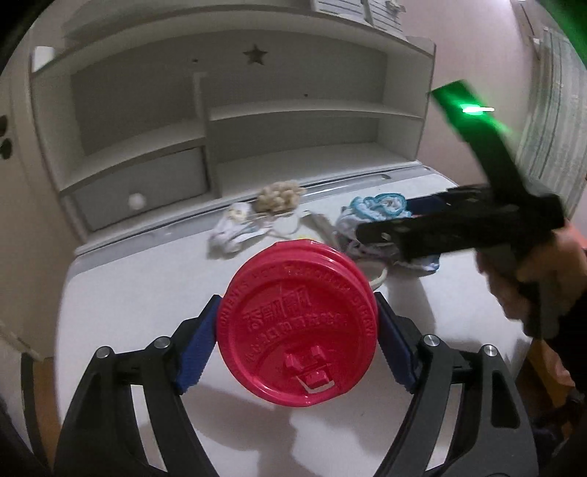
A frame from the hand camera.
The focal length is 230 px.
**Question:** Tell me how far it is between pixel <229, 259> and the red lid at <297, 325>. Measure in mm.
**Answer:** 177 millimetres

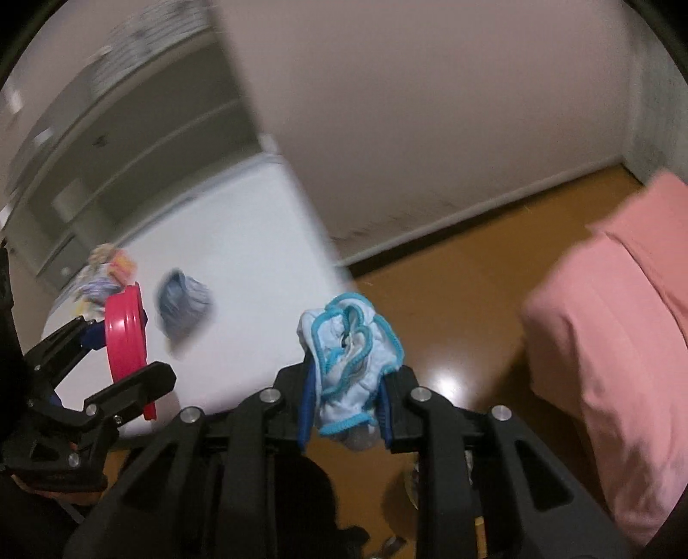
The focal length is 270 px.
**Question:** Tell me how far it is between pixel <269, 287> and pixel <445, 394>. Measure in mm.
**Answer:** 710 millimetres

